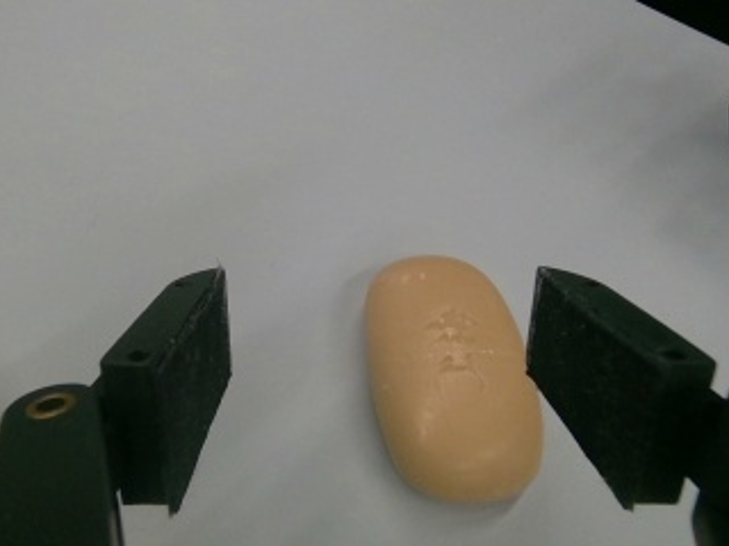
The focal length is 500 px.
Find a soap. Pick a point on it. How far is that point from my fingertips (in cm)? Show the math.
Where the fingertips would meet: at (370, 306), depth ~ 11.4 cm
Soap: at (454, 376), depth ~ 16.3 cm
Ahead = object depth - fingertip depth = 16.3 - 11.4 = 4.9 cm
Right of the fingertips ~ 3.2 cm
Down from the fingertips ~ 2.7 cm
Straight-line distance = sqrt(ahead**2 + right**2 + down**2) = sqrt(4.9**2 + 3.2**2 + 2.7**2) = 6.4 cm
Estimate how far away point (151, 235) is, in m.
0.216
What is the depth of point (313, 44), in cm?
30.5
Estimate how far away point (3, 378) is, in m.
0.175
